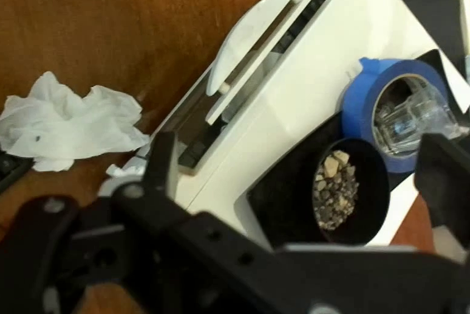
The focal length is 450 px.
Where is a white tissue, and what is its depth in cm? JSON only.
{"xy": [58, 128], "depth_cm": 48.3}
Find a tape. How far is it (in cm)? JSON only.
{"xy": [382, 70], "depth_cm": 39.8}
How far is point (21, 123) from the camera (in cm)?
47.7
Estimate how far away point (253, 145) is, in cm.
39.4
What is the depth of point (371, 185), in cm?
39.1
